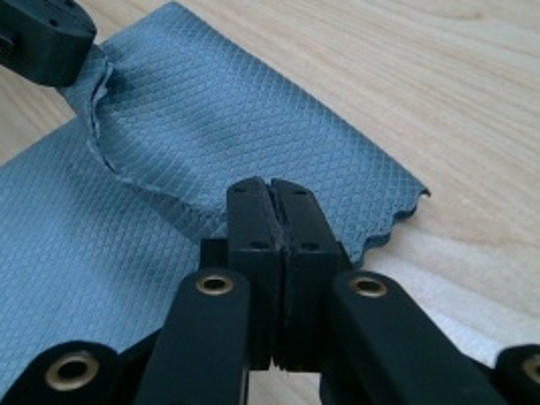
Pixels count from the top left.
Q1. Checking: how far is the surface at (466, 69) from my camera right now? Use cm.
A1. That's 19 centimetres.

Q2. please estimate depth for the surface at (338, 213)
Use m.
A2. Maybe 0.12 metres.

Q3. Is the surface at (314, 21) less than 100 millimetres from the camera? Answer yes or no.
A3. No

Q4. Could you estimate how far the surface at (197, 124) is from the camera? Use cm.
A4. It's about 14 centimetres away.

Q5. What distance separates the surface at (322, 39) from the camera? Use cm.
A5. It's roughly 20 centimetres from the lens.

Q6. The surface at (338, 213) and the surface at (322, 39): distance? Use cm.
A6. Around 11 centimetres, point to point.

